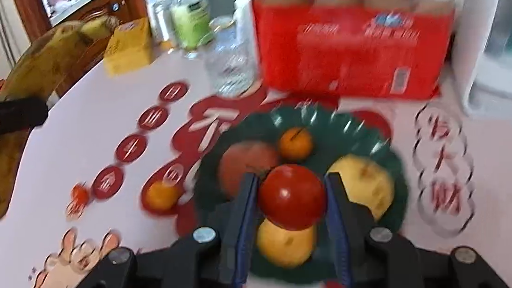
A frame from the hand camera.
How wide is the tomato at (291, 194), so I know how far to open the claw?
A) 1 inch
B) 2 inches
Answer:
A
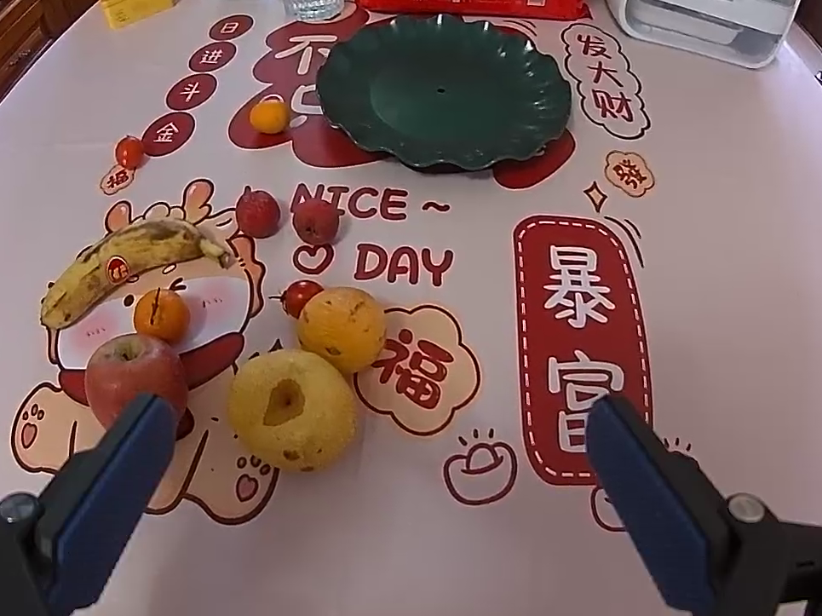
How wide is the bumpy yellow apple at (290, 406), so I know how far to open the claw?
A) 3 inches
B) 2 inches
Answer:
A
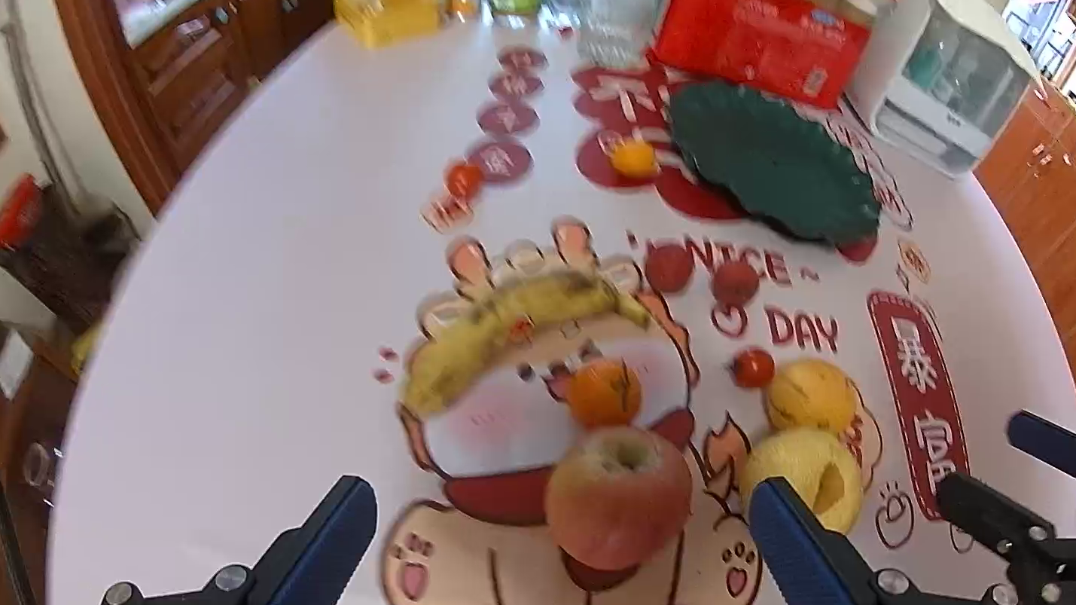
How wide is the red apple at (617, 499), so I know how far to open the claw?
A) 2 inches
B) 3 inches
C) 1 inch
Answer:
B
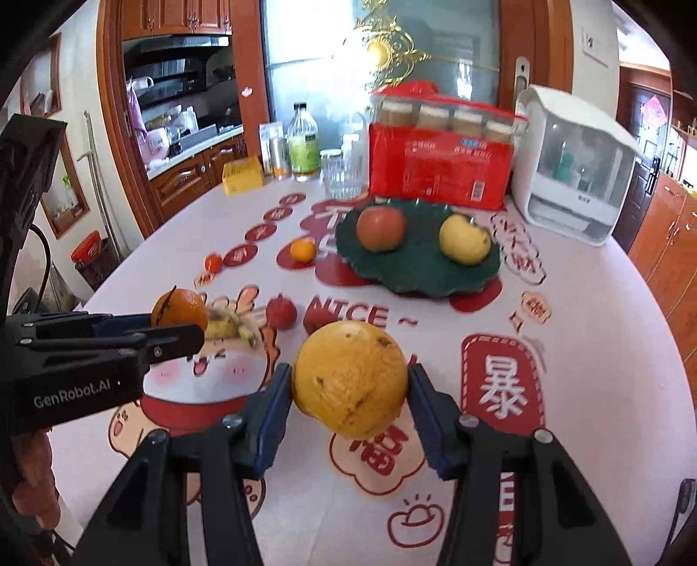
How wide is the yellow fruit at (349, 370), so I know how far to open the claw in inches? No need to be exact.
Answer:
2 inches.
